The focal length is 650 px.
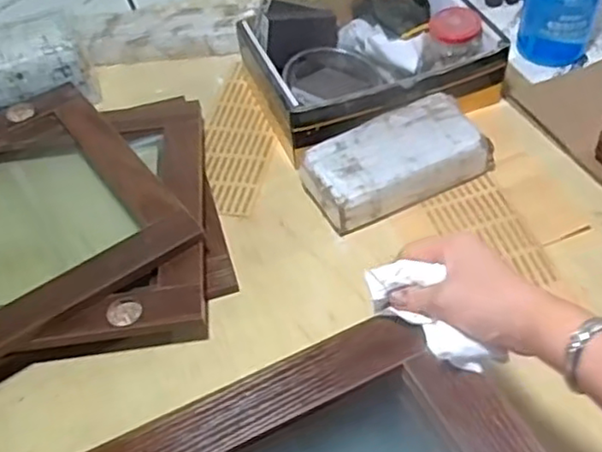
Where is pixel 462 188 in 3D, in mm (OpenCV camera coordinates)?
(200, -44, 794)

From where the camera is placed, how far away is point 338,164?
76.3 centimetres

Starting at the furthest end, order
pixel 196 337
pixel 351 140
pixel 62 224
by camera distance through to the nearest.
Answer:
1. pixel 62 224
2. pixel 351 140
3. pixel 196 337

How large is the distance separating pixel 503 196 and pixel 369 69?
245mm

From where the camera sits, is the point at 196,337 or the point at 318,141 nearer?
the point at 196,337

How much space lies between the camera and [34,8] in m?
1.172

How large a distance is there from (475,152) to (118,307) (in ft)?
1.438

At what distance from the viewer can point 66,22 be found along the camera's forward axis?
3.170 ft

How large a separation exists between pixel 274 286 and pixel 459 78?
36.2 cm

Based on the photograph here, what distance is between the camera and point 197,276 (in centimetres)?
69.4

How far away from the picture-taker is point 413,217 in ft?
2.564

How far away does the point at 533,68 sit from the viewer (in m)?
0.976

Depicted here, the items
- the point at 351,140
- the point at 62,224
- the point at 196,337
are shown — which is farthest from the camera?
the point at 62,224

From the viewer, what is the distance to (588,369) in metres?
0.369

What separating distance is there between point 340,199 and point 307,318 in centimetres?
14.0

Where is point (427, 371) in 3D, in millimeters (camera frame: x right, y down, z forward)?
(90, 103, 448)

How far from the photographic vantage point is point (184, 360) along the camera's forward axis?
67.3 cm

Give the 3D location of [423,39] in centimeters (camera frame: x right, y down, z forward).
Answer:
(16.1, -23.8, 84.8)

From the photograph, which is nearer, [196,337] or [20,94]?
[196,337]

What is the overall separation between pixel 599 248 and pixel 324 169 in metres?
0.328

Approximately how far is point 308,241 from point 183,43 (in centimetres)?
42.0

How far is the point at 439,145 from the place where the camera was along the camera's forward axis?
2.501 ft

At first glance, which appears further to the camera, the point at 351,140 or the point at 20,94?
the point at 20,94
